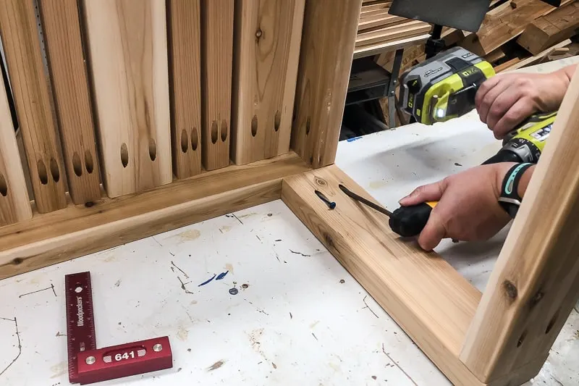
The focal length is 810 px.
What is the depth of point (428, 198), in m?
1.05
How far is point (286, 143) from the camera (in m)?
1.19
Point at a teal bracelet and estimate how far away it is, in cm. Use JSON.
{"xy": [512, 189], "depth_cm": 97.1}
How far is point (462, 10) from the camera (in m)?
1.33
